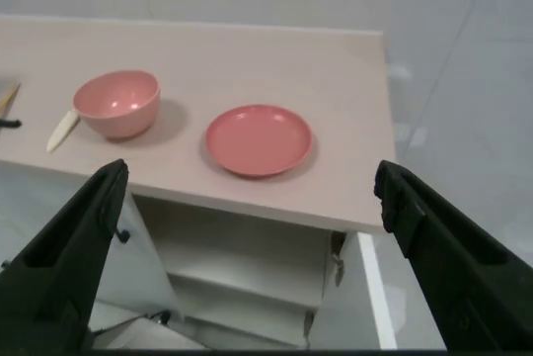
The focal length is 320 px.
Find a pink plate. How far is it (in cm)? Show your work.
Pixel: (258, 134)
Edge pixels: (206, 140), (311, 140)
Size in the image = 311 - 206 = 105 px
Actual size: about 16.4 cm
Depth = focal length * actual size / size in the image = 320 * 16.4 / 105 = 50.0 cm
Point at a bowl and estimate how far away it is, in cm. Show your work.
Pixel: (117, 98)
Edge pixels: (74, 104), (159, 104)
Size in the image = 159 - 74 = 85 px
Actual size: about 14.8 cm
Depth = focal length * actual size / size in the image = 320 * 14.8 / 85 = 55.7 cm
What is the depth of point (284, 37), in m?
0.763
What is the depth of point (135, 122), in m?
0.505
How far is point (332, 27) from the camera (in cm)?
78.3
